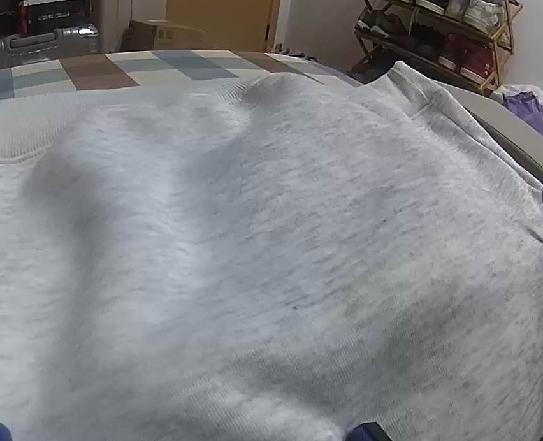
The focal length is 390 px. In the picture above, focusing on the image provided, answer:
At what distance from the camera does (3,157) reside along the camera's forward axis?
173mm

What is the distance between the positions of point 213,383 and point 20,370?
0.197 ft

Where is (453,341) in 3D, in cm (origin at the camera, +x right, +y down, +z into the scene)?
(6.0, 3.4, 11.4)

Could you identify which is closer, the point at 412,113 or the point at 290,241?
the point at 290,241

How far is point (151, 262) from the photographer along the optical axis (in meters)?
0.124

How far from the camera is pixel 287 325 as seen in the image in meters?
0.111

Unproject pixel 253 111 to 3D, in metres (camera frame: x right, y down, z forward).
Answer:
(-0.007, -0.060, 0.214)

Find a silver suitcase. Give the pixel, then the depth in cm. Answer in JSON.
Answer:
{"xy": [32, 45], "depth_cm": 101.7}

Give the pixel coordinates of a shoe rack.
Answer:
(433, 4)

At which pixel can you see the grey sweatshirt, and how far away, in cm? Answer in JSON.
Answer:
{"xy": [178, 278], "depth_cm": 12.2}

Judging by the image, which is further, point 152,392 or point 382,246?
point 382,246

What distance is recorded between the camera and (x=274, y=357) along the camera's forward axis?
0.338 feet

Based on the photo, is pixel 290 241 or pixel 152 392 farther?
pixel 290 241

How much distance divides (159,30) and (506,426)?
4.384ft

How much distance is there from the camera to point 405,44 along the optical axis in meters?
1.440

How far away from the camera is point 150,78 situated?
1.333 ft

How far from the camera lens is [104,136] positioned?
0.172m

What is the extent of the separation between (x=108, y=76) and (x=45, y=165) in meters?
0.274

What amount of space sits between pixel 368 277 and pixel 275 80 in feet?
0.489

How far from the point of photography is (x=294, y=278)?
12.6 cm

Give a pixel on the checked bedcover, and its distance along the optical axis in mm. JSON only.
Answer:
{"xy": [102, 71], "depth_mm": 410}
